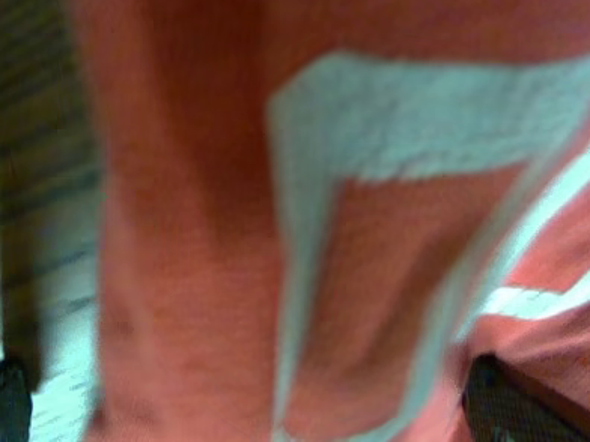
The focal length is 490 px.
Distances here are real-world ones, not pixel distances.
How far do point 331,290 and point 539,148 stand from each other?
4.2 centimetres

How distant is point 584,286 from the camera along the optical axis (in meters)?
0.101

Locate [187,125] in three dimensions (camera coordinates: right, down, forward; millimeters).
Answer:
(-16, -14, 72)

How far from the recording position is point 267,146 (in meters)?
0.076

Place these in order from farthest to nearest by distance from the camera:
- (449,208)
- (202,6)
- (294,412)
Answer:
(294,412) → (449,208) → (202,6)

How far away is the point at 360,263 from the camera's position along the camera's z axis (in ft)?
0.289

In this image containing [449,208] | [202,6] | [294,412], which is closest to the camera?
[202,6]

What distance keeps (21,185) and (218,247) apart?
0.033 metres

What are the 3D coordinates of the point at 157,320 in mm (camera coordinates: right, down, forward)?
(-26, 19, 89)

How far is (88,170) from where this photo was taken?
0.073 m

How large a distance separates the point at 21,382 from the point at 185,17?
0.073 metres

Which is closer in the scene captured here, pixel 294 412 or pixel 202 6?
pixel 202 6

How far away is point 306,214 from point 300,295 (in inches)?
0.68

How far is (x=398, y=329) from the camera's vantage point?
0.097m

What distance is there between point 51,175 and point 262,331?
4.8 cm

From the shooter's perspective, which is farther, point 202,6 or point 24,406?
point 24,406

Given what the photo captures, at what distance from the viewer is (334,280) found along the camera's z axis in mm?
89

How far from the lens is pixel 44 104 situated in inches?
2.63

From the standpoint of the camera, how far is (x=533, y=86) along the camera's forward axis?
3.04 inches

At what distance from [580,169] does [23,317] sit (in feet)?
0.334

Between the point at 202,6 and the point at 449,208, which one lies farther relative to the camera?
the point at 449,208

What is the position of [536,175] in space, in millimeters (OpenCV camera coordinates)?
(40, -8, 85)

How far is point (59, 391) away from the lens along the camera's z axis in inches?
3.85
